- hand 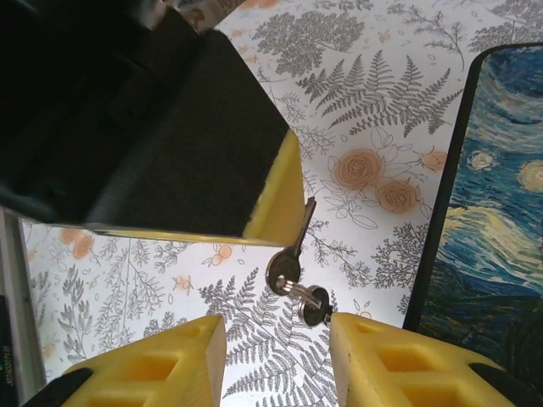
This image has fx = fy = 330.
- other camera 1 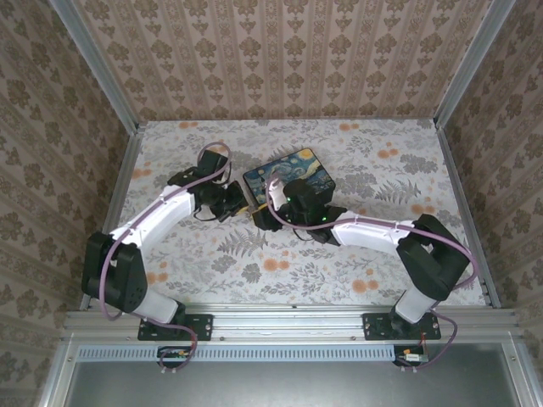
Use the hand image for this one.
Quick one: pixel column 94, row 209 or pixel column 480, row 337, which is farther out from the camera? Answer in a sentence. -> The farther one is pixel column 480, row 337.
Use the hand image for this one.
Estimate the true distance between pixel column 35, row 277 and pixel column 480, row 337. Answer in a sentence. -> I get 0.427 m.
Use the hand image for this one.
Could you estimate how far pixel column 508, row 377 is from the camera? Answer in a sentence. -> Pixel column 508, row 377 sits about 0.059 m away.
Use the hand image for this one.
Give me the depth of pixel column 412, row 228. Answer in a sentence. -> The camera is 0.228 m from pixel column 412, row 228.
